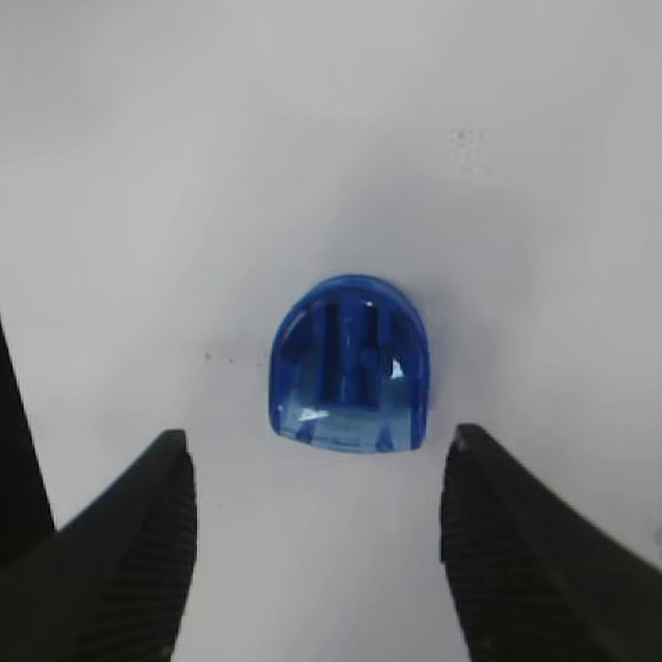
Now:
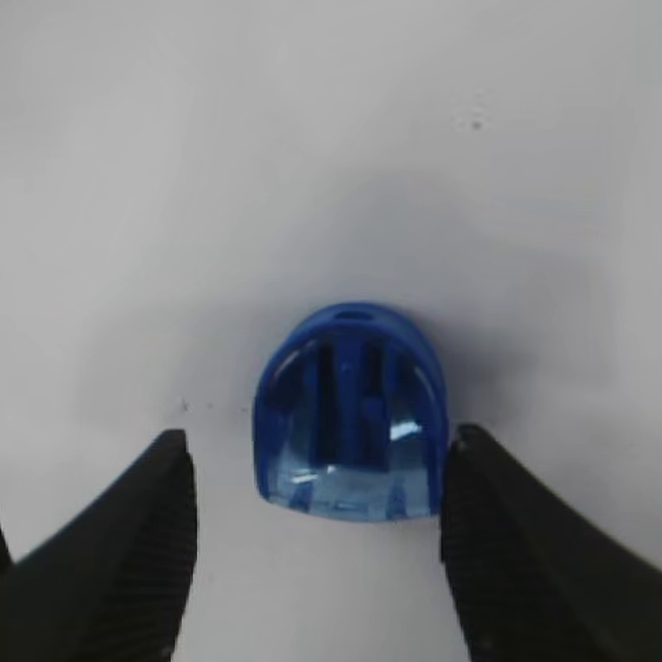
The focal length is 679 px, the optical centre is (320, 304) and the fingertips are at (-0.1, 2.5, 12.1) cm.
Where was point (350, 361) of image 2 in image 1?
[352, 315]
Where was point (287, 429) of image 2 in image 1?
[296, 376]
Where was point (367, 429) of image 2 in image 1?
[363, 374]
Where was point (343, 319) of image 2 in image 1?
[346, 284]
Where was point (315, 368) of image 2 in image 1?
[323, 319]
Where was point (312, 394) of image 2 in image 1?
[320, 342]
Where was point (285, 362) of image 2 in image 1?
[295, 320]
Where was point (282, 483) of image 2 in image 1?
[291, 421]
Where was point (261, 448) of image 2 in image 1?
[275, 393]
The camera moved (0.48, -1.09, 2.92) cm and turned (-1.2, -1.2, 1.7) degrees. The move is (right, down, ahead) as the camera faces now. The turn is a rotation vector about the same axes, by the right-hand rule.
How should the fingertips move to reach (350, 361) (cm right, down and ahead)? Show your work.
In image 1: (352, 315)
Lens distortion: small
With the camera's turn undone = (352, 315) rotated by (1.2, 1.2, -1.7) degrees = (366, 300)
Shift in y = 300 − 361 = -61 px
Pixels from centre = 300 − 304 = -4 px
Depth = (focal length × move down − pixels from centre × move ahead) / shift = (679 × (-1.09) − (-4) × 2.92) / (-61) = (-740.11 − (-11.68)) / (-61) = -728.43 / (-61) = 11.9 cm
Right of the camera = (x − centre x) × depth / focal length = (350 − 320) × 11.9 / 679 = 0.5 cm
Down from the camera = (y − centre y) × depth / focal length = (361 − 304) × 11.9 / 679 = 1.0 cm
From the fingertips = (right, down, depth) − fingertips = (0.5, 1.0, 11.9) − (-0.1, 2.5, 12.1) = (0.6, -1.5, -0.2) cm
Between the fingers? maybe
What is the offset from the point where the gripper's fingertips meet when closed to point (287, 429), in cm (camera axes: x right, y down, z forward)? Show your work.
In image 1: (296, 376)
Lens distortion: small
With the camera's turn undone = (296, 376) rotated by (1.2, 1.2, -1.7) degrees = (312, 362)
Shift in y = 362 − 429 = -67 px
Pixels from centre = 362 − 304 = 58 px
Depth = (focal length × move down − pixels from centre × move ahead) / shift = (679 × (-1.09) − 58 × 2.92) / (-67) = (-740.11 − 169.36) / (-67) = -909.47 / (-67) = 13.6 cm
Right of the camera = (x − centre x) × depth / focal length = (287 − 320) × 13.6 / 679 = -0.7 cm
Down from the camera = (y − centre y) × depth / focal length = (429 − 304) × 13.6 / 679 = 2.5 cm
From the fingertips = (right, down, depth) − fingertips = (-0.7, 2.5, 13.6) − (-0.1, 2.5, 12.1) = (-0.6, 0.0, 1.5) cm
Between the fingers? maybe
